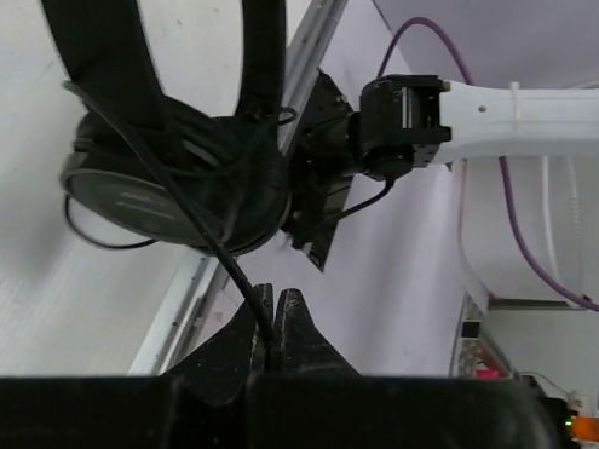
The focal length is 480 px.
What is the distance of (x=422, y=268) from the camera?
71.9 cm

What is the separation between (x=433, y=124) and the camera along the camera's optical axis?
425mm

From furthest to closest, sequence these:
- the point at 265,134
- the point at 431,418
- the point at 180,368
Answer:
the point at 265,134 > the point at 180,368 > the point at 431,418

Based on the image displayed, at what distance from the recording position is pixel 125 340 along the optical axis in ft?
1.088

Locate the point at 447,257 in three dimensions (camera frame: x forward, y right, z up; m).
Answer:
(0.794, 0.247, -0.055)

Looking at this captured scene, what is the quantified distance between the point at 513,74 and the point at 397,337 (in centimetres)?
42.4

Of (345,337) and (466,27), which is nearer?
(345,337)

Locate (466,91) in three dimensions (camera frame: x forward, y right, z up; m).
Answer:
(0.427, 0.148, 0.118)

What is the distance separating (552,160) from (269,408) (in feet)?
3.136

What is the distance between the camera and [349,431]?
3.2cm

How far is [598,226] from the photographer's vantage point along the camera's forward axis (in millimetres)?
2339

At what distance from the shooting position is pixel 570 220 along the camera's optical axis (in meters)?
0.873

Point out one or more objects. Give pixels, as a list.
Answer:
- thin black cord (211, 235)
- earcup (178, 185)

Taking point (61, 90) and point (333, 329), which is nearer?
point (61, 90)

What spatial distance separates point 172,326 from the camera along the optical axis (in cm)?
36.5

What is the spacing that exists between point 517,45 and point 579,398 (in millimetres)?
655

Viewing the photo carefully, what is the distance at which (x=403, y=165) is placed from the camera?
0.431 m

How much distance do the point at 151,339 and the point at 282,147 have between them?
239 millimetres
